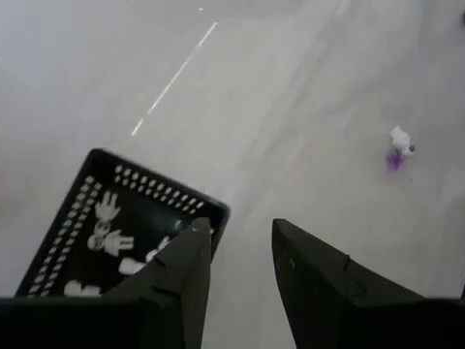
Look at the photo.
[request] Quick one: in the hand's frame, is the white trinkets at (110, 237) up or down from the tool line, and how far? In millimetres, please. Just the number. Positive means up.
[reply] -79
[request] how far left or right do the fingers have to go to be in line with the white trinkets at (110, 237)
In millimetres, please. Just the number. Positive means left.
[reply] +95
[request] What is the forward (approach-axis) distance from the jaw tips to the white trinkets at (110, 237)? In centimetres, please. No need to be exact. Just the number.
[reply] 13
